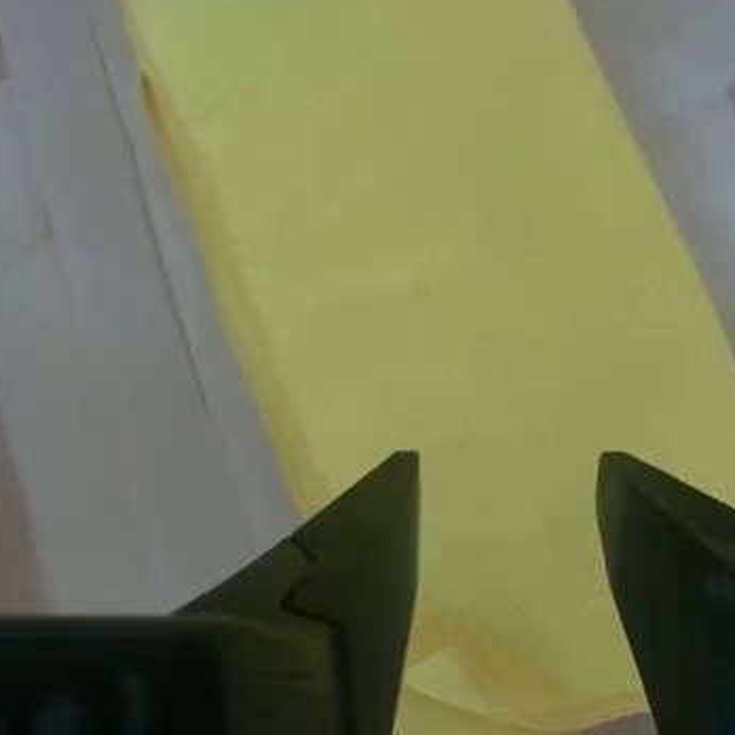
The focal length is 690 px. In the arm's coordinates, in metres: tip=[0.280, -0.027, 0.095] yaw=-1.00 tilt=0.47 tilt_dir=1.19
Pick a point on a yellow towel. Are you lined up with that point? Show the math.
Yellow towel: at (467, 311)
Going straight down, the gripper lands at: (575, 427)
Gap right in the image ≈ -0.034 m
Gap up in the image ≈ 0.035 m
Image right, in the arm's axes = (cos(yaw), sin(yaw)) = (cos(-1.00), sin(-1.00)) = (0.540, -0.841)
Image up, in the arm's axes = (-sin(yaw), cos(yaw)) = (0.841, 0.540)
Move = gap right × image right + gap up × image up = -0.034 × (0.540, -0.841) + 0.035 × (0.841, 0.540) = (0.011, 0.047) m
New position = tip + move = (0.280, -0.027) + (0.011, 0.047) = (0.291, 0.020) m
Distance to move = √(0.011² + 0.047²) = 0.048 m
Lined up (within 0.02 m)? 0.048 ≥ 0.02, so no
